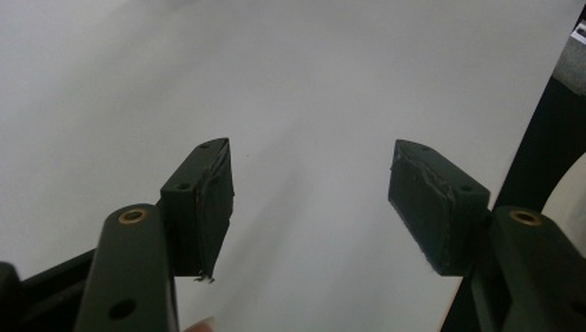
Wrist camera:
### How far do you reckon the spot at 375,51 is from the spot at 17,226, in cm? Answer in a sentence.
The spot at 375,51 and the spot at 17,226 sit about 23.2 centimetres from each other.

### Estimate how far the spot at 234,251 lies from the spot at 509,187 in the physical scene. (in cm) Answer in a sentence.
The direct distance between the spot at 509,187 and the spot at 234,251 works out to 23.6 centimetres.

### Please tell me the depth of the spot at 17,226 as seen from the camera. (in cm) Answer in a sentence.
From the lens, the spot at 17,226 is about 14.1 centimetres away.

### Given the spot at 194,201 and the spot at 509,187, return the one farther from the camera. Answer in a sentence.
Ranking the spot at 194,201 and the spot at 509,187 by depth, the farther comes out as the spot at 509,187.

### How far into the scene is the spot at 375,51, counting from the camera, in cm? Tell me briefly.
The spot at 375,51 is at a depth of 21.5 centimetres.

